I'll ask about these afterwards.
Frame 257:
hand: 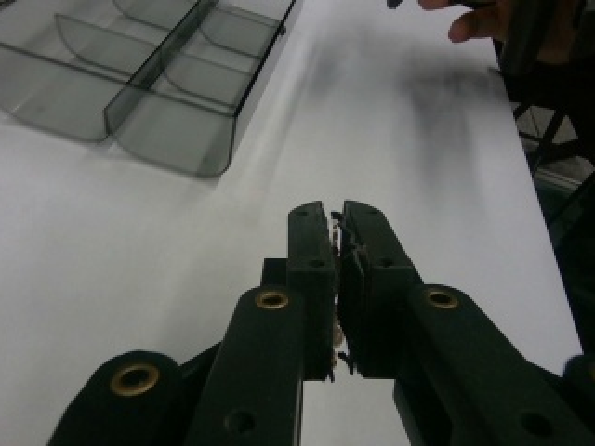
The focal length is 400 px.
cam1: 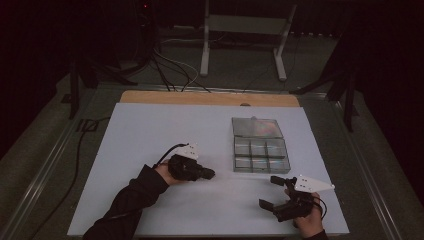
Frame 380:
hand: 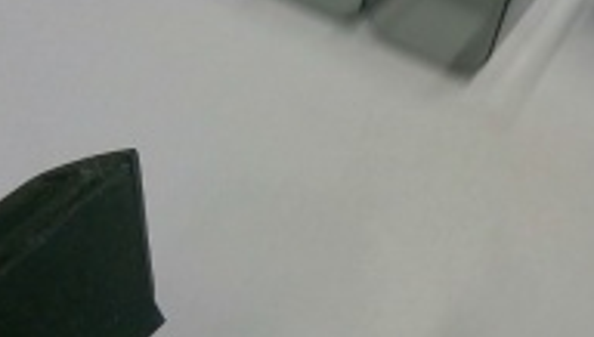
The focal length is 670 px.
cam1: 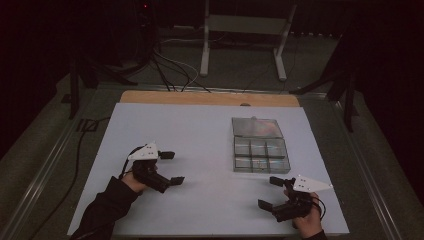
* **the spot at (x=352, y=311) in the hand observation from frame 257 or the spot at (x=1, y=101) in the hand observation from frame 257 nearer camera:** the spot at (x=352, y=311) in the hand observation from frame 257
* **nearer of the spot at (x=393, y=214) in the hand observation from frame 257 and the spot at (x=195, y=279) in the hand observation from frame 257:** the spot at (x=195, y=279) in the hand observation from frame 257
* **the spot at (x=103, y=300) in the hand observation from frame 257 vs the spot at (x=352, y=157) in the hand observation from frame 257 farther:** the spot at (x=352, y=157) in the hand observation from frame 257
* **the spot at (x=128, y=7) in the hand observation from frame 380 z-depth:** 301 millimeters
